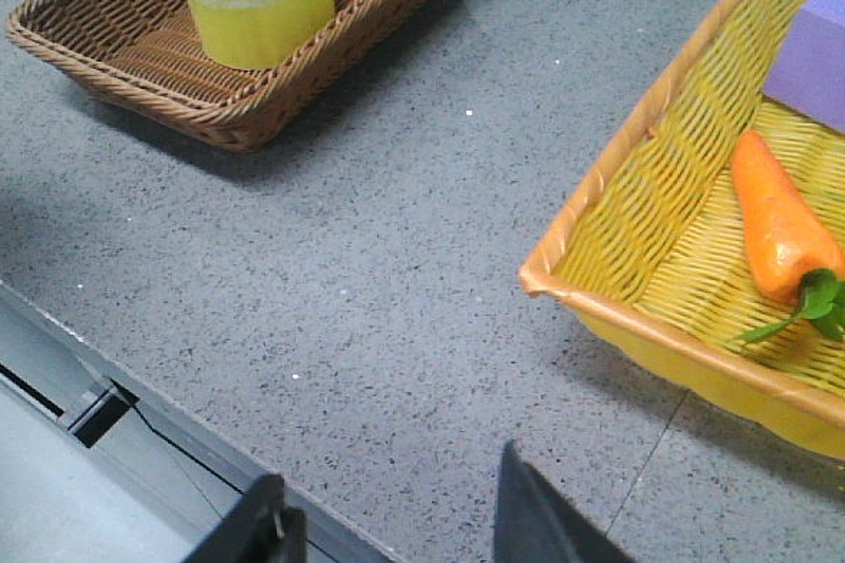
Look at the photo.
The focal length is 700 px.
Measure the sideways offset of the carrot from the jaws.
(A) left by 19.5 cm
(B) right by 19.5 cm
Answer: B
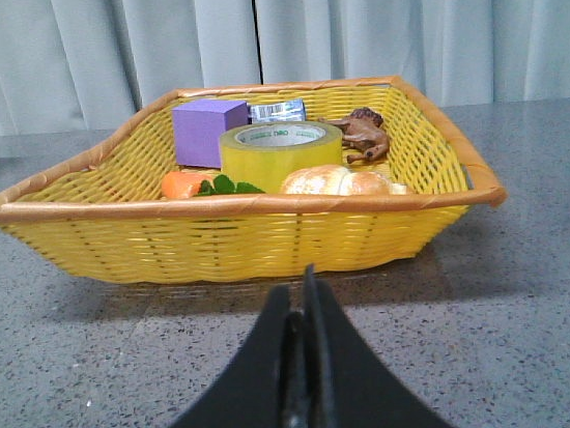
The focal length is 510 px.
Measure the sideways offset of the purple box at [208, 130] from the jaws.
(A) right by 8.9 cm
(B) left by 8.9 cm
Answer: B
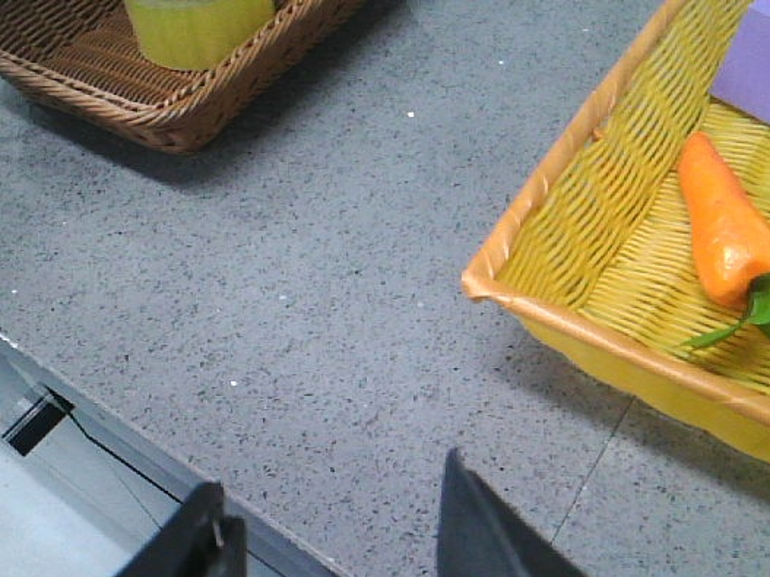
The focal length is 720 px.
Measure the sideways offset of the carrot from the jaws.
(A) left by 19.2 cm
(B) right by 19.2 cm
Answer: B
